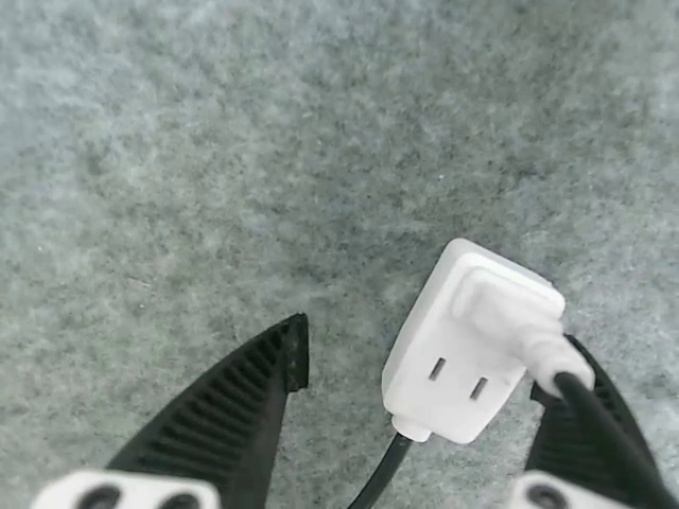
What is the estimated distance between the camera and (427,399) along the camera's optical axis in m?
0.132

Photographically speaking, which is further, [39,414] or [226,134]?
[39,414]

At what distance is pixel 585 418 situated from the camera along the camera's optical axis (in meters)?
0.085

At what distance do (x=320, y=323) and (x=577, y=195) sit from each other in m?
0.080

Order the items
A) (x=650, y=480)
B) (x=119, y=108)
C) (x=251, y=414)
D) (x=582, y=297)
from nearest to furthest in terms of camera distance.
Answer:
(x=650, y=480) → (x=251, y=414) → (x=119, y=108) → (x=582, y=297)

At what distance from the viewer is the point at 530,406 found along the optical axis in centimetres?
15.2

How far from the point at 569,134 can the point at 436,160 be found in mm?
36

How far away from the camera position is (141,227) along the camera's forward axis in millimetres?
129

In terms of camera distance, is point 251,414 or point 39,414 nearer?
point 251,414

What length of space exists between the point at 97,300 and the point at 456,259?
0.327ft

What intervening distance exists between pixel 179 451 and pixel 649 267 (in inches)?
5.26

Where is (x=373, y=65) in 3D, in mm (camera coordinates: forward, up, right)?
(119, 47, 6)

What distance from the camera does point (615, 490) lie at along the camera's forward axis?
7.6 centimetres

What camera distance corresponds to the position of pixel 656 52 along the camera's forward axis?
0.401 feet

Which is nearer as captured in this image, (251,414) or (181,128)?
(251,414)

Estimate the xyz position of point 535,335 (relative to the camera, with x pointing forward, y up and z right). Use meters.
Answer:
(0.104, -0.017, 0.040)

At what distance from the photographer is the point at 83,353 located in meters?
0.139

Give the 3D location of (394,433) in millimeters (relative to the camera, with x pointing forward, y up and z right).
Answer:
(152, -57, 14)

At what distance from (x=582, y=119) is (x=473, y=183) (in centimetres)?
3.2

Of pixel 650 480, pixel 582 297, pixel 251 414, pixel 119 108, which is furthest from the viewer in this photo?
pixel 582 297

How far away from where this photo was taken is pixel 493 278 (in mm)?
120

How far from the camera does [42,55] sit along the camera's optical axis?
0.376 feet

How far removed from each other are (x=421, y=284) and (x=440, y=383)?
0.028m
